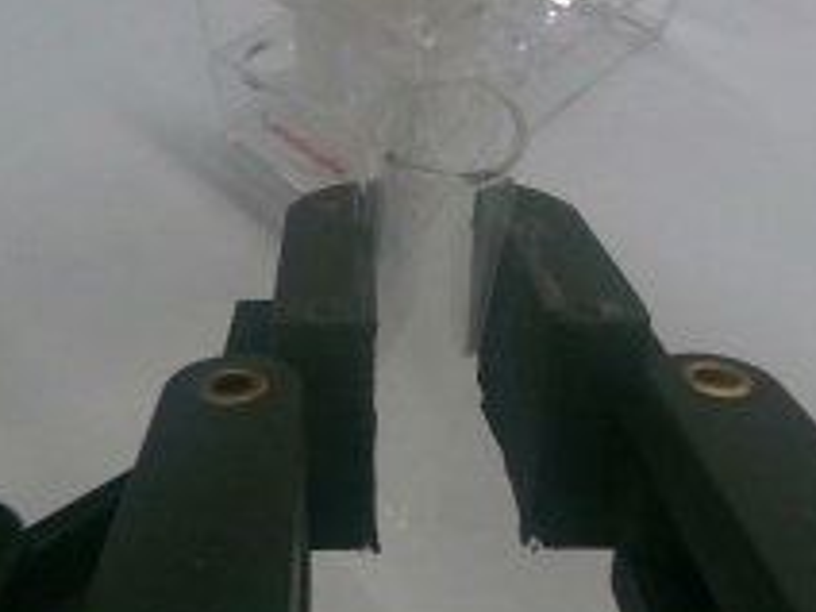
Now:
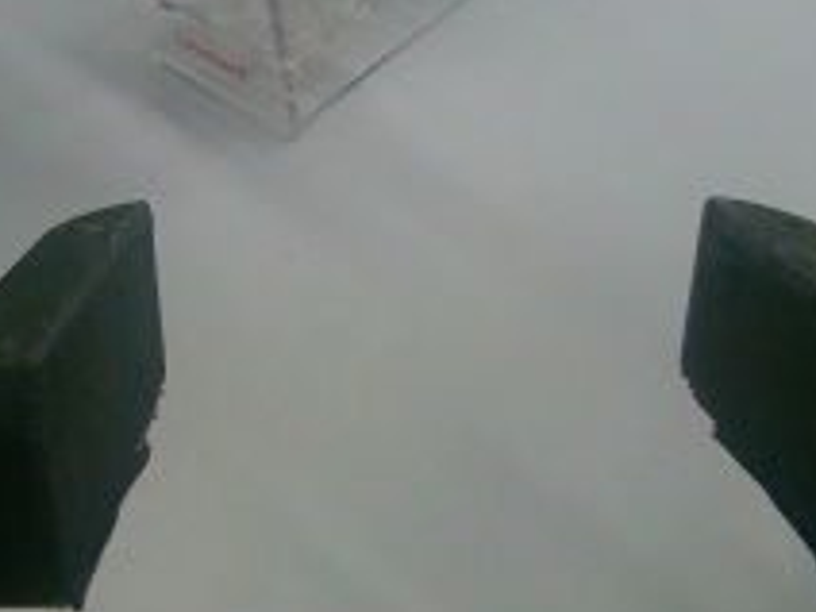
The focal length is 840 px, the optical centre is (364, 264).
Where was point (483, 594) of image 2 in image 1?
out of view
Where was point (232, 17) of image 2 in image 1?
[336, 109]
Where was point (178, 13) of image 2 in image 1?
[265, 92]
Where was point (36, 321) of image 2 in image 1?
on the gripper
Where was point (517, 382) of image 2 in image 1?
hidden
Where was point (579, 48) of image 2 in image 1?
[711, 156]
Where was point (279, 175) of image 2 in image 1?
hidden
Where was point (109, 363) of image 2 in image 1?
on the gripper
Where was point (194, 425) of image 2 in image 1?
out of view
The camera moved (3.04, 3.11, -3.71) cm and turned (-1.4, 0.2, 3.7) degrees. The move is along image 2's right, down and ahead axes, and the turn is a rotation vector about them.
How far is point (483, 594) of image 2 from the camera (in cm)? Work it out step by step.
In image 1: out of view, so can't triangulate
Estimated depth ≈ 19.0 cm
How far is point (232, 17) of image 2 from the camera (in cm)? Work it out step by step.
In image 1: (336, 109)
Lens distortion: small
With the camera's turn undone = (336, 109) rotated by (1.4, -0.2, -3.7) degrees = (322, 90)
Parallax in x = 322 − 232 = 90 px
Pixels from centre = 322 − 364 = -42 px
Depth = (focal length × move right − pixels from centre × move ahead) / parallax = (840 × 3.04 − (-42) × (-3.71)) / 90 = (2553.6 − 155.82) / 90 = 2397.78 / 90 = 26.6 cm
